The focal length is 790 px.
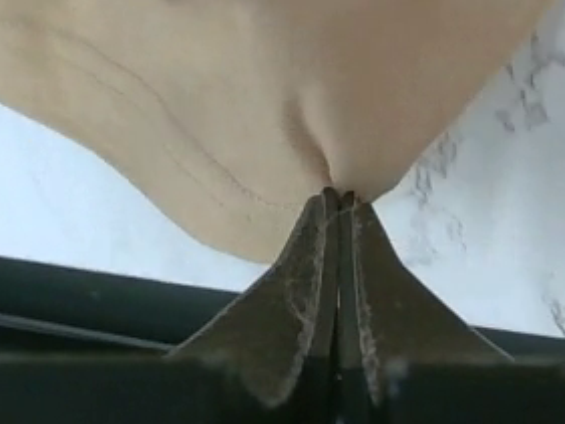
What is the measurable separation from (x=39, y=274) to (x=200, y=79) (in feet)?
0.319

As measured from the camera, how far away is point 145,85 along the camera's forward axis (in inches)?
8.61

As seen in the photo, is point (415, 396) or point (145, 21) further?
point (145, 21)

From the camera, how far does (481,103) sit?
0.191 meters

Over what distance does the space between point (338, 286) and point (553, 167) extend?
108 millimetres

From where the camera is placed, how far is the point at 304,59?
19.4 centimetres

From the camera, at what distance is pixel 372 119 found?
0.197 meters

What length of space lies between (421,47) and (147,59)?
0.075 meters

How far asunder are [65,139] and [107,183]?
19mm

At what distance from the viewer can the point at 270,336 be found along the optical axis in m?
0.087

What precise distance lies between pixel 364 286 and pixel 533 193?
0.108 meters

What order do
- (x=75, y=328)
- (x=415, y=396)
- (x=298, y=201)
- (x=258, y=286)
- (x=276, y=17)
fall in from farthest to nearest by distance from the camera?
(x=75, y=328) > (x=298, y=201) > (x=276, y=17) > (x=258, y=286) > (x=415, y=396)

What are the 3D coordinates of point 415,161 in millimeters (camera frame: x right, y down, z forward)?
(35, -13, 203)

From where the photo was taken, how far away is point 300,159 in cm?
20.8

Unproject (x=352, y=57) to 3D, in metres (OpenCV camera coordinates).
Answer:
(0.018, -0.038, 0.192)

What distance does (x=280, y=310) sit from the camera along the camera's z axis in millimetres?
95

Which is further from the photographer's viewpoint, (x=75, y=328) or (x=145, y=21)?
(x=75, y=328)

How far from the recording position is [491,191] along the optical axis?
7.83 inches

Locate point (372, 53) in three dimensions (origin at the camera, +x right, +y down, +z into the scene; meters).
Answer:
(0.023, -0.039, 0.191)

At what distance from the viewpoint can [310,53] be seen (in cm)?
19.4

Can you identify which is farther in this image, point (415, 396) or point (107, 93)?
point (107, 93)

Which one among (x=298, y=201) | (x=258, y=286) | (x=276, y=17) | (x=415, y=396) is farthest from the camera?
(x=298, y=201)

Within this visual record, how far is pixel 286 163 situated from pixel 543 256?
0.071 metres
